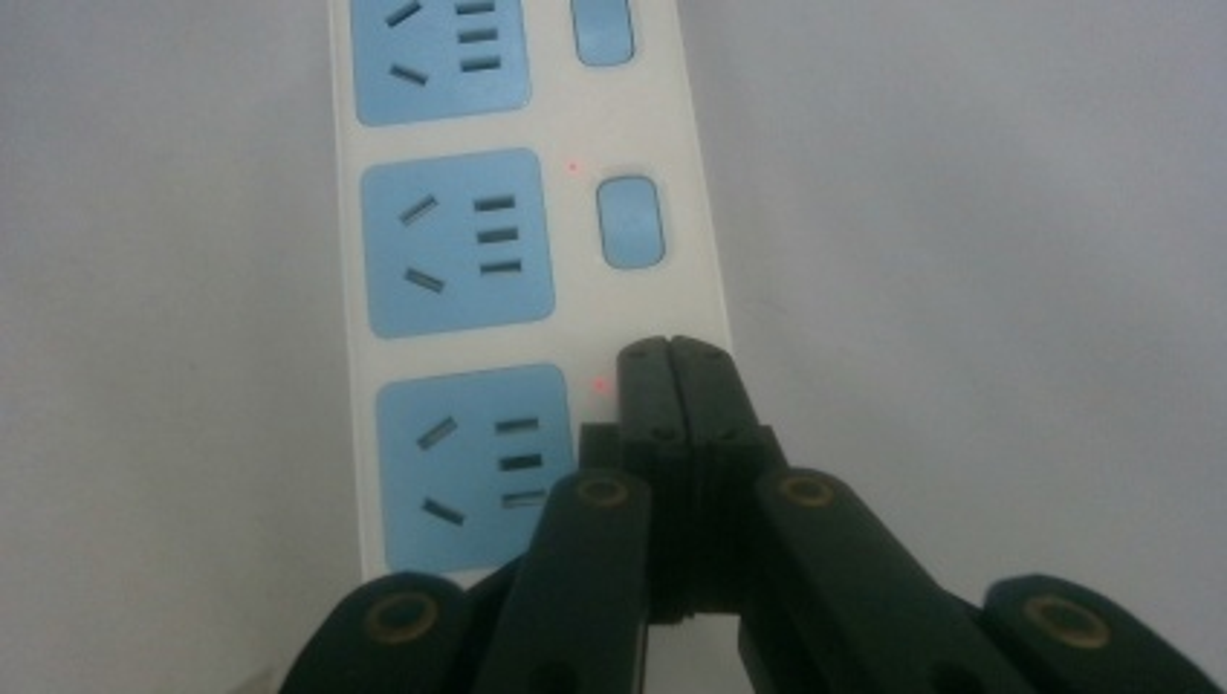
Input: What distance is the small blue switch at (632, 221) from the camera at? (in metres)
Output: Approx. 0.119 m.
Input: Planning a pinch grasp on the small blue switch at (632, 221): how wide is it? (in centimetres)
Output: Approx. 1.1 cm.
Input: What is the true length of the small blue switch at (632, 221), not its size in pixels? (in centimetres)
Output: Approx. 1.8 cm.
